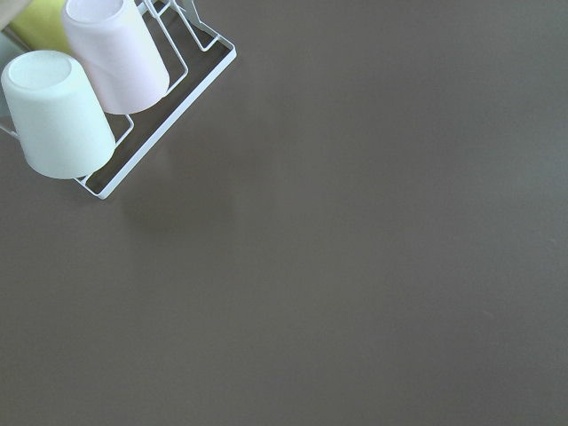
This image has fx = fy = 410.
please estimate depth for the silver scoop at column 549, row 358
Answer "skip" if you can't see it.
skip
